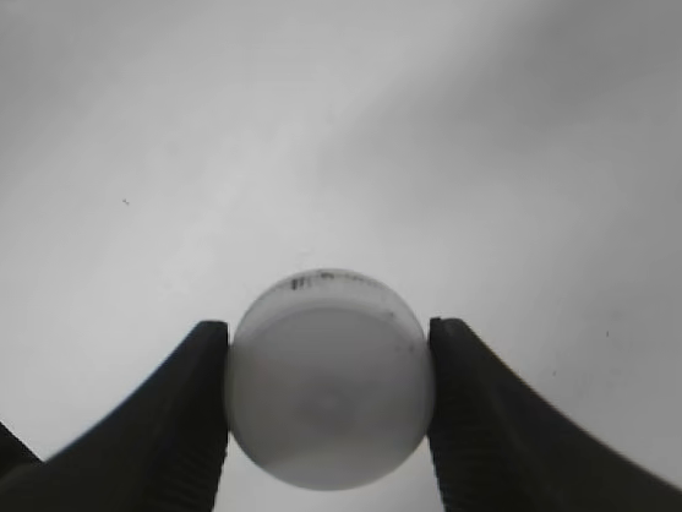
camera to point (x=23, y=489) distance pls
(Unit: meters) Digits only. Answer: 0.068
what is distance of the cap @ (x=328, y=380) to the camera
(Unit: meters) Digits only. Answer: 0.119
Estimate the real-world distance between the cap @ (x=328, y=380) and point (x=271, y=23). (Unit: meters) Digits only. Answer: 0.167
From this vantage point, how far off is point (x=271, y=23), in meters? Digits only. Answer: 0.236
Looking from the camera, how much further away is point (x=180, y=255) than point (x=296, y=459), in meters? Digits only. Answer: 0.145
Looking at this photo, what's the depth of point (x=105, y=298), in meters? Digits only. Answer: 0.278
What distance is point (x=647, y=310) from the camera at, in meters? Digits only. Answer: 0.248
